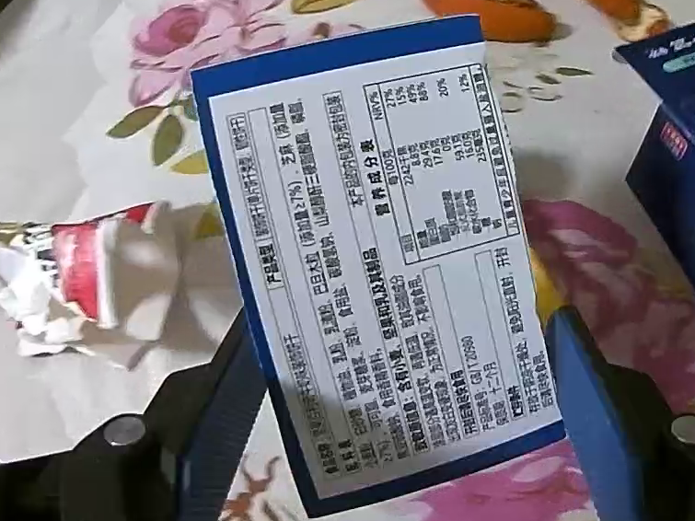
[request] Measured horizontally, which side edge of the photo is a shorter distance from the crumpled red-and-white wrapper: right or left?
[reply] left
[request] Could the gripper sweep through the whole left half of the photo and hit the crumpled red-and-white wrapper?
[reply] yes
[request] Would a camera move just long enough to touch the crumpled red-and-white wrapper be too short to touch the flat blue-and-white packet at column 376, row 251?
[reply] no
